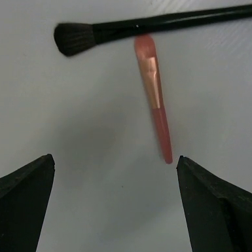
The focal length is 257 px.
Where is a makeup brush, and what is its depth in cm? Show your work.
Location: (153, 95)
Edges: (142, 36), (168, 164)
Apparent span = sqrt((168 - 142)^2 + (164 - 36)^2) = 131 px
Physical span: about 10.8 cm
Depth = focal length * physical span / apparent span = 257 * 10.8 / 131 = 21.2 cm
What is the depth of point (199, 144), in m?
0.221
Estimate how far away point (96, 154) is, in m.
0.236
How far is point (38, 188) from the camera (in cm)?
12.3
